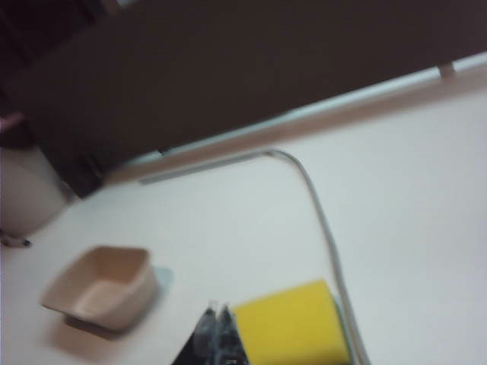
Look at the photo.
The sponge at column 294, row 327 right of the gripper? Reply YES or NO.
YES
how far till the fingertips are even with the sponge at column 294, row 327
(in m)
Ignoring sideways offset, the sponge at column 294, row 327 is ahead of the fingertips along the gripper's axis by 0.120 meters.
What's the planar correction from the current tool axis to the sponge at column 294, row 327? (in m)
The in-plane displacement from the gripper axis to the sponge at column 294, row 327 amounts to 0.045 meters right and 0.171 meters down.
